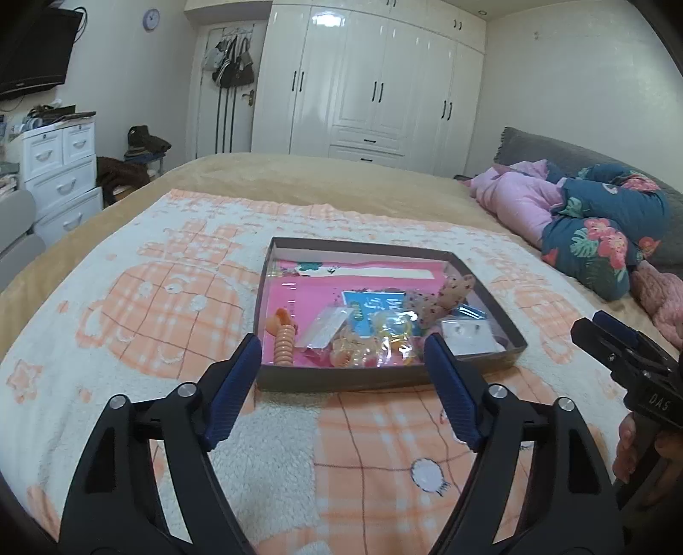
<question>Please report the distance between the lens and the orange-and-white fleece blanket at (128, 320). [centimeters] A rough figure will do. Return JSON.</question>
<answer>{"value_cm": 22}</answer>
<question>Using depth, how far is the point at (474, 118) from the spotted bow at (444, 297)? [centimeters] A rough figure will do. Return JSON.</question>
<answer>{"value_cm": 303}</answer>
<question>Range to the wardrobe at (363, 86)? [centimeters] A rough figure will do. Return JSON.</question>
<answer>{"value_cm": 210}</answer>
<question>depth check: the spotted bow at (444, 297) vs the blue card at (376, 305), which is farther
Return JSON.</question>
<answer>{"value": "blue card"}</answer>
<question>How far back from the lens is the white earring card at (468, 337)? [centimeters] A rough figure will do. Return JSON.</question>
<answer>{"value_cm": 24}</answer>
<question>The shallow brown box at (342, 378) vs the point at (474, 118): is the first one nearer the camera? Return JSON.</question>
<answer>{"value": true}</answer>
